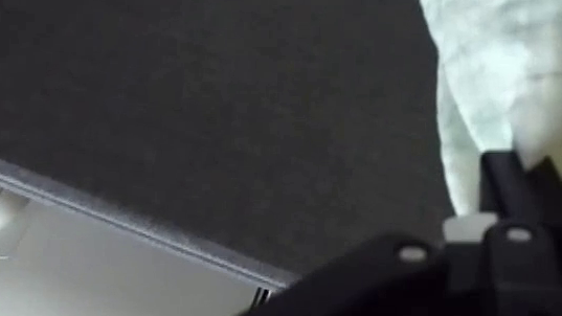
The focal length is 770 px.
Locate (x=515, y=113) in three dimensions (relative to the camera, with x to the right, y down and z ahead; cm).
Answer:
(5.0, -0.9, 15.8)

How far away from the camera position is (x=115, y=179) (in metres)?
0.554

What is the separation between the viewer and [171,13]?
0.616 meters

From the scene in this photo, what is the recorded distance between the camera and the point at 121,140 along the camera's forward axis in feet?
1.855

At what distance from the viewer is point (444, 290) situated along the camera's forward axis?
120 mm

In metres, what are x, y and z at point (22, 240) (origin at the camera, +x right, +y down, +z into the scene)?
(-0.268, 0.085, 0.857)

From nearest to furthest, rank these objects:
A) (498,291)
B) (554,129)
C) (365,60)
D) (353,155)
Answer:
1. (498,291)
2. (554,129)
3. (353,155)
4. (365,60)

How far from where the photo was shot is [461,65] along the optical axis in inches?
6.65

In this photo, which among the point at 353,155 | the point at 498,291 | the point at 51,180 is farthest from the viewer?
the point at 353,155

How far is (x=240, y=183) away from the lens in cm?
56.6

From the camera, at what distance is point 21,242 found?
0.856 metres

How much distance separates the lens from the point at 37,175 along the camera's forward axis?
54.7 cm

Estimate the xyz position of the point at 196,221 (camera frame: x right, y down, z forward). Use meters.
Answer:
(-0.057, 0.044, 0.550)

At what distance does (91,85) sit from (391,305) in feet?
1.635

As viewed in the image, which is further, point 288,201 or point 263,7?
point 263,7

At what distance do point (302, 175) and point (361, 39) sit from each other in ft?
0.448

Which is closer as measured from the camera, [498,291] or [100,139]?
[498,291]

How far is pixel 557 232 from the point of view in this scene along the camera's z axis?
0.130 meters

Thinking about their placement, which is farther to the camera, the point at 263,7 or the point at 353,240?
the point at 263,7

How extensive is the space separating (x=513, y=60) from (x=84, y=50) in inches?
18.67

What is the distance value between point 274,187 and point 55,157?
0.151 meters

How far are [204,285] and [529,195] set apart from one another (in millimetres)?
712

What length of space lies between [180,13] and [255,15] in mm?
59
